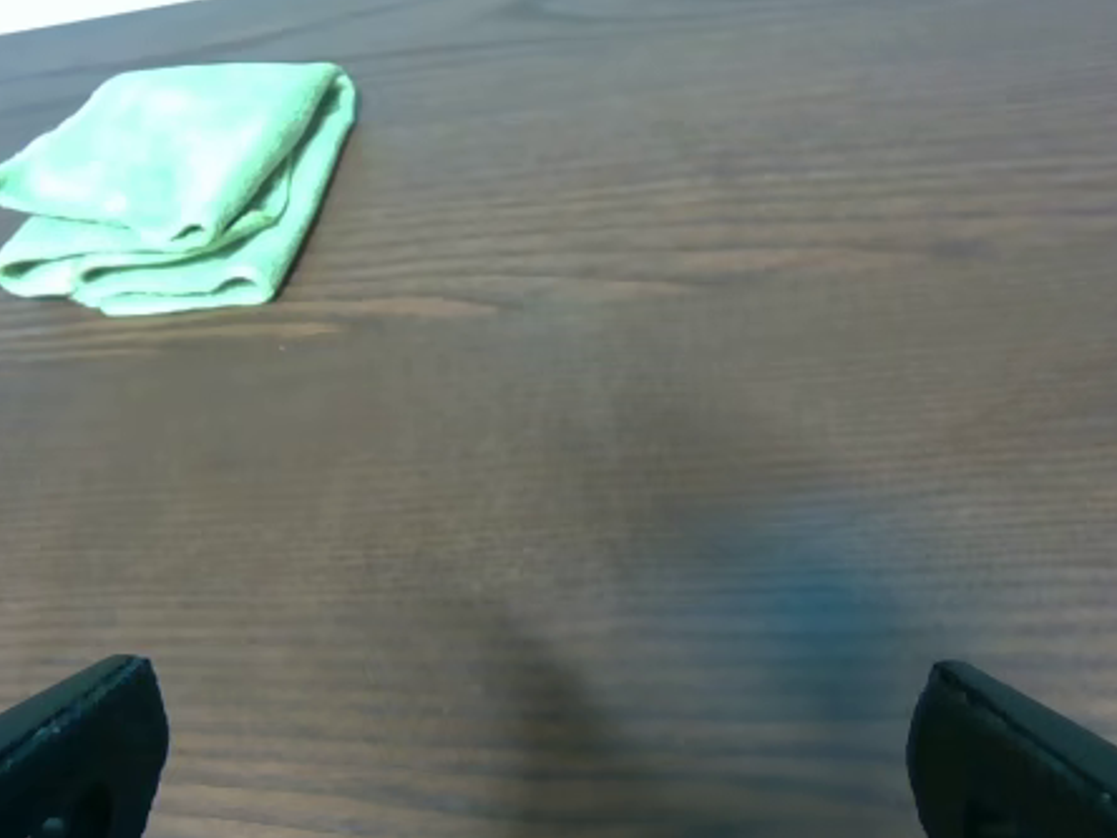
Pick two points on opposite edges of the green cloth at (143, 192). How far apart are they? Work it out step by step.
Physical size ≈ 14.6 cm
Endpoints: (0, 204), (328, 177)
Size in the image = √((328 - 0)² + (204 - 177)²) = 329 px
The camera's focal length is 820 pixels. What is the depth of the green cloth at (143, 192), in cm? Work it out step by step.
Depth = focal length · physical size / size in the image = 820 · 14.6 / 329 = 36.4 cm
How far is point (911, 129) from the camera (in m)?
0.34
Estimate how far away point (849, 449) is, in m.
0.25
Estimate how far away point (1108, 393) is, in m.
0.24
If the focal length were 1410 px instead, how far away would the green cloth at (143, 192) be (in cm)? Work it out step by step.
Depth = focal length · physical size / size in the image = 1410 · 14.6 / 329 = 62.6 cm
